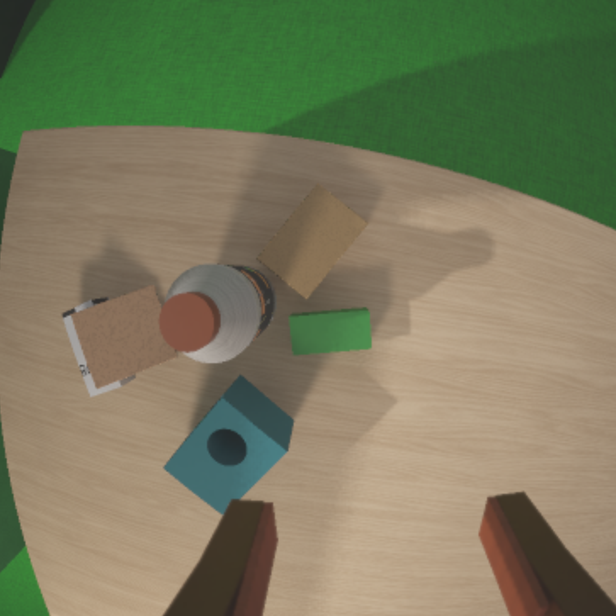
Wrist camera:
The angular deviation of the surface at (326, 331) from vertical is 90 degrees.
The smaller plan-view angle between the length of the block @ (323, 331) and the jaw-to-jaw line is 4 degrees.
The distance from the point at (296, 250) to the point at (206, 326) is 4.9 inches.
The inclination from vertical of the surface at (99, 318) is 59 degrees.
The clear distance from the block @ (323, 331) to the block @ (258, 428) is 1.9 inches.
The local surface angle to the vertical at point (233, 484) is 90 degrees.
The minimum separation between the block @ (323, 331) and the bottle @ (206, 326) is 0.5 inches.
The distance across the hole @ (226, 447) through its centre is 1.2 inches.
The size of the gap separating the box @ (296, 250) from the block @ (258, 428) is 3.4 inches.
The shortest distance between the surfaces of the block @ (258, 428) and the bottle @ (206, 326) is 1.2 inches.
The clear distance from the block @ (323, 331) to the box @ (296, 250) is 0.5 inches.
